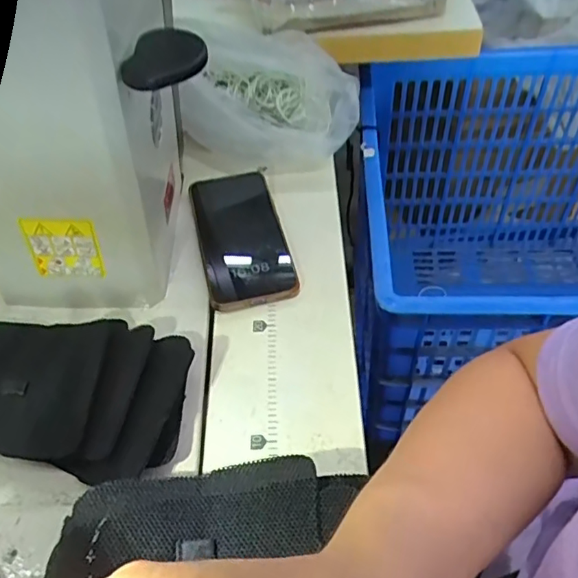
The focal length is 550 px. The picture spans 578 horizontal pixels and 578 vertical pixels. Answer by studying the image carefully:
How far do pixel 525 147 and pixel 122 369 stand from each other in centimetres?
73.8

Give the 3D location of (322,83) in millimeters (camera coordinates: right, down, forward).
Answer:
(35, -217, 580)

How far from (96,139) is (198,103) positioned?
215 millimetres

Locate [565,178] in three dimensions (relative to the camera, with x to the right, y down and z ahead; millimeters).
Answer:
(463, -184, 920)

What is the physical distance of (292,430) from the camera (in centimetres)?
38.9

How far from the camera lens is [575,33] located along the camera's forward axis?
1.008m

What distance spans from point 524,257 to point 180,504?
91.0cm

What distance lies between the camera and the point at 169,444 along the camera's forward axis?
1.178 ft

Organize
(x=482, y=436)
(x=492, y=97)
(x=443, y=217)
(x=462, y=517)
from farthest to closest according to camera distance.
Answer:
1. (x=443, y=217)
2. (x=492, y=97)
3. (x=482, y=436)
4. (x=462, y=517)

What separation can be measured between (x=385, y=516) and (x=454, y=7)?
0.618 metres

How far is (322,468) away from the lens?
0.370 metres

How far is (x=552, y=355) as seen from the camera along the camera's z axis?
0.960 feet

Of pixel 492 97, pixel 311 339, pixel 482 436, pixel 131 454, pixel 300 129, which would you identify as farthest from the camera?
pixel 492 97

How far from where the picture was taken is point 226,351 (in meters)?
0.429

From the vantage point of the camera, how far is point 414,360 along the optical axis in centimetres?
59.7

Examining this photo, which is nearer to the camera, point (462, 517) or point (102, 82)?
point (462, 517)

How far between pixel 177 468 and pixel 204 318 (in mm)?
122

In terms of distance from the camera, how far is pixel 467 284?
1000 mm

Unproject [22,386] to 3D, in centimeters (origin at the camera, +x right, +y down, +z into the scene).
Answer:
(-18.6, 6.8, 38.4)

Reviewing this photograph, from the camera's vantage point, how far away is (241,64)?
0.572m

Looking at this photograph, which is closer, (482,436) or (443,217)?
(482,436)

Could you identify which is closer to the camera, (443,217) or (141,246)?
(141,246)

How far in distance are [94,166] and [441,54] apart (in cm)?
54.2
